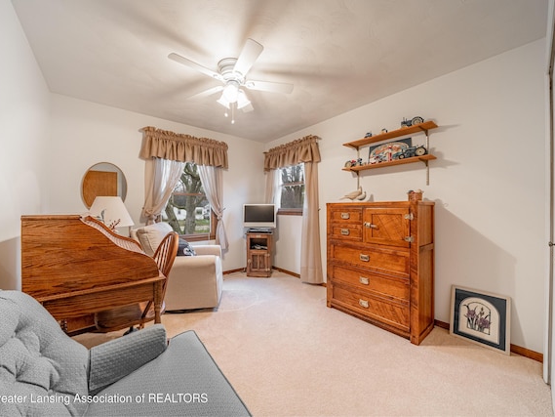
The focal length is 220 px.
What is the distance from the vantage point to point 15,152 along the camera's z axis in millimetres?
1594

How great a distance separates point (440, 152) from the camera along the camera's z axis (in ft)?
7.72

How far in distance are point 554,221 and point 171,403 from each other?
2.38 meters

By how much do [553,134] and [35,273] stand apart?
3.21 meters

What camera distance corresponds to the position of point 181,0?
1404 millimetres

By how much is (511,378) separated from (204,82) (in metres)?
3.58

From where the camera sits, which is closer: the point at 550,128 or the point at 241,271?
the point at 550,128

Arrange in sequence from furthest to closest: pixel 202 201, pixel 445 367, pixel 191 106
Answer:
pixel 202 201
pixel 191 106
pixel 445 367

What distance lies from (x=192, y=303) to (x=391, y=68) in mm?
3205

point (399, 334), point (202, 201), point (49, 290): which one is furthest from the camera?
point (202, 201)

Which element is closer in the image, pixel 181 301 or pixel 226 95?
pixel 226 95

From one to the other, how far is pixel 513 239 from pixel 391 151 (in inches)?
51.8

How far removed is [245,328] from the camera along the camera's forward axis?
7.25 feet

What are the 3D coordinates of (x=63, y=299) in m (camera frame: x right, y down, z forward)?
(-1.12, 0.47, 1.12)

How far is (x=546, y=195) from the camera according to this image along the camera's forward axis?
1.65m

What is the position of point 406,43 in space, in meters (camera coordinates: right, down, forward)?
(1.03, -1.34, 1.84)

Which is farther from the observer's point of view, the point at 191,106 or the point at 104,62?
the point at 191,106

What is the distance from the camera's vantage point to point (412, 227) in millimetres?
2056

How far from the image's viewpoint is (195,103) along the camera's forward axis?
2.77 m

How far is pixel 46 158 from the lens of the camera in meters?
2.41

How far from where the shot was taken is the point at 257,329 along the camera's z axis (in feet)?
7.20

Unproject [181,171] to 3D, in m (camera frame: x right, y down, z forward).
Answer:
(-1.54, -0.59, 3.48)

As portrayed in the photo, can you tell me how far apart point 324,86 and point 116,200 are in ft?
8.71
